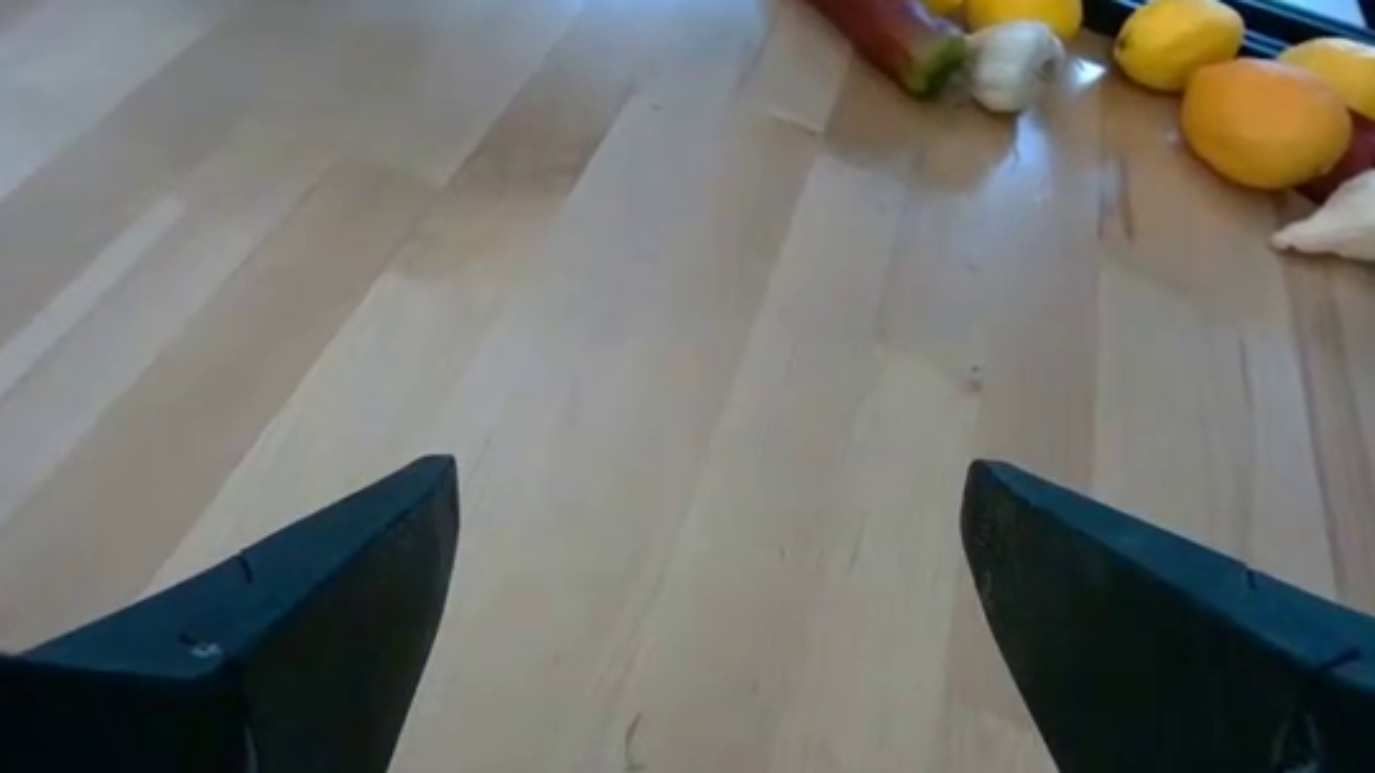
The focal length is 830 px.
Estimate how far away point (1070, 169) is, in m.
0.419
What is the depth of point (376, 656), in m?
0.083
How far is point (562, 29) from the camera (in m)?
0.421
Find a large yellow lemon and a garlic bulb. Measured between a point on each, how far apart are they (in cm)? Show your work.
Large yellow lemon: at (1182, 31), depth ≈ 44.4 cm
Garlic bulb: at (1371, 223), depth ≈ 39.0 cm
Offset in the image plane ≈ 12.5 cm
Depth offset = 44.4 − 39.0 = 5.4 cm
Distance = √(offset in the image plane² + depth offset²) = √(12.5² + 5.4²) = 13.6 cm
